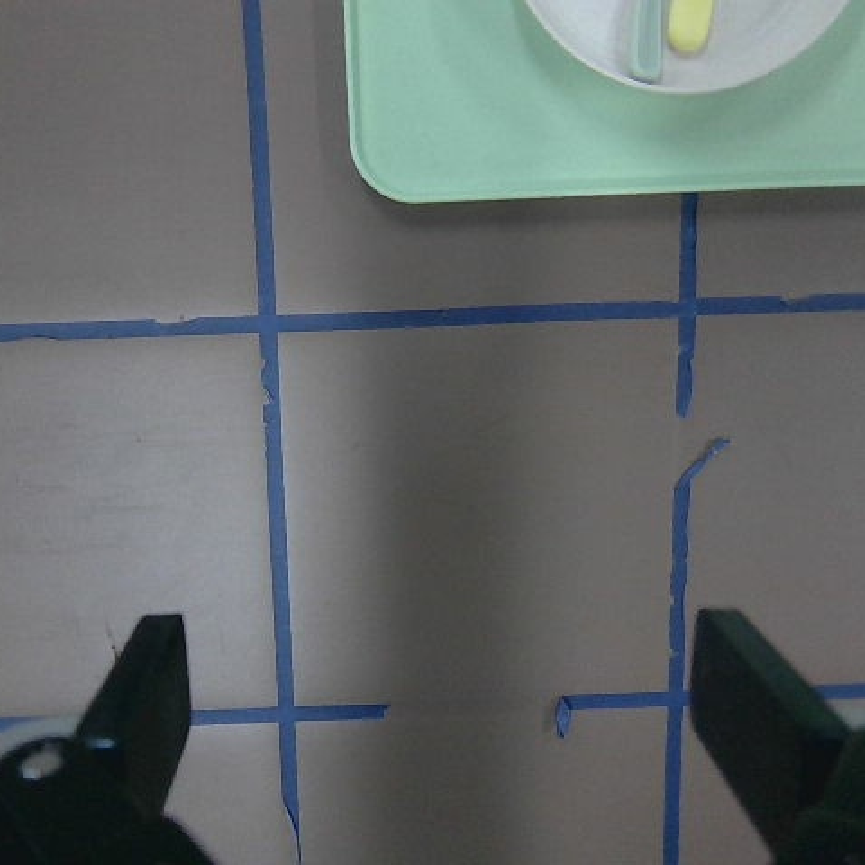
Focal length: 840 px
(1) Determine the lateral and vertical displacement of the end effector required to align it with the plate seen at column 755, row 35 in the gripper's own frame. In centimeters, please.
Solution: 18.9 to the right / 18.8 up
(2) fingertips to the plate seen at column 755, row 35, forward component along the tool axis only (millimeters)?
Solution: 353
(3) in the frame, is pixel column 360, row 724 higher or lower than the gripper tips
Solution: lower
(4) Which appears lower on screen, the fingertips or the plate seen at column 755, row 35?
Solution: the fingertips
